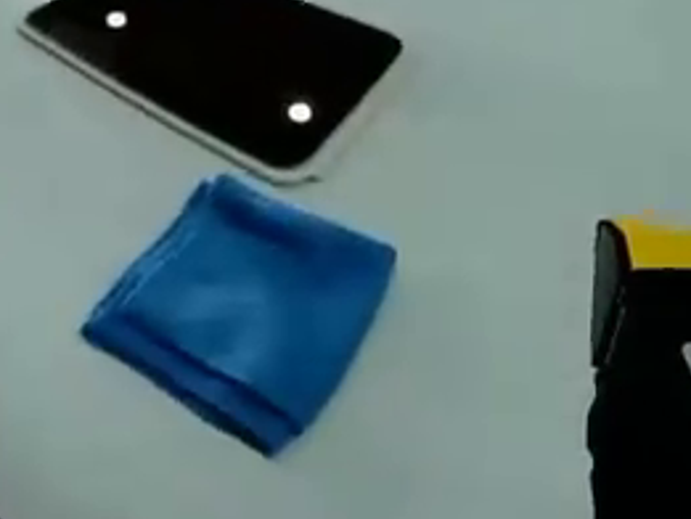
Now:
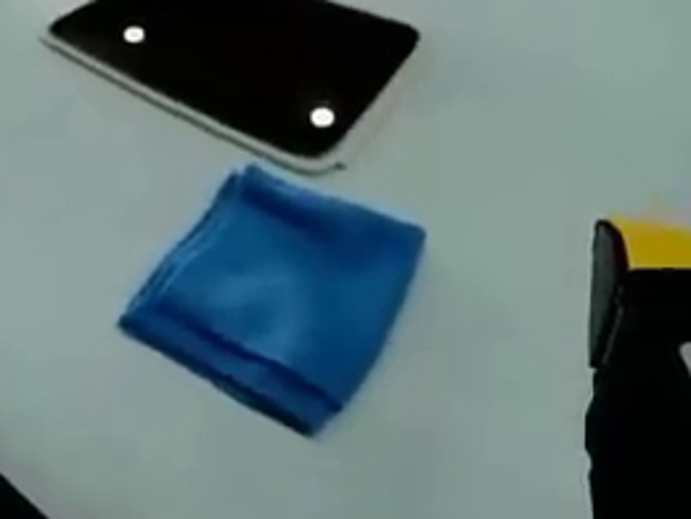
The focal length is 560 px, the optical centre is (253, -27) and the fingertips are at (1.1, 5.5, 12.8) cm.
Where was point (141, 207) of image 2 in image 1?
[111, 211]
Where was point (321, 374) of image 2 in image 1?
[284, 395]
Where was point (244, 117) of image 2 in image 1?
[219, 123]
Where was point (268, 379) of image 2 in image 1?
[230, 398]
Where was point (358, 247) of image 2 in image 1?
[328, 265]
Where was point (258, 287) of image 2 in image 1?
[224, 302]
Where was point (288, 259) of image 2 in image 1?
[256, 274]
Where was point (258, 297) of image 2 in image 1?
[224, 313]
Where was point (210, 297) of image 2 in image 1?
[175, 311]
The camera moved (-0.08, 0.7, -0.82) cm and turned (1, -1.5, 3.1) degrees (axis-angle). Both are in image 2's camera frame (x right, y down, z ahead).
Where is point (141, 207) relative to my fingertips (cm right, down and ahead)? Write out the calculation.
Match in image 1: (111, 211)
Lens distortion: too large to triangulate
Estimated depth ≈ 25.3 cm
Right of the camera ≈ -5.5 cm
Down from the camera ≈ 11.5 cm
Offset = (right, down, depth) − fingertips = (-5.5, 11.5, 25.3) − (1.1, 5.5, 12.8) = (-6.6, 6.0, 12.5) cm
Would the fingertips close on that exact spot? no
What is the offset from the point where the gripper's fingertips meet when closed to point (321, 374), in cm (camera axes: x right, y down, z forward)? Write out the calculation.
Match in image 1: (284, 395)
Lens distortion: too large to triangulate
Estimated depth ≈ 16.1 cm
Right of the camera ≈ 2.4 cm
Down from the camera ≈ 14.3 cm
Offset = (right, down, depth) − fingertips = (2.4, 14.3, 16.1) − (1.1, 5.5, 12.8) = (1.3, 8.8, 3.3) cm
Would the fingertips close on that exact spot? no
